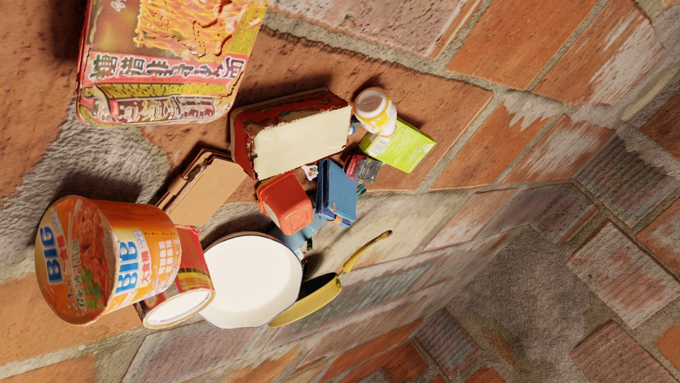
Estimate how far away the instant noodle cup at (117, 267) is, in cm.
60.4
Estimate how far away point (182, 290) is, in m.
0.676
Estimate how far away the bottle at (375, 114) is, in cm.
80.6
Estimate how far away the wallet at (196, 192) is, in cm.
70.1
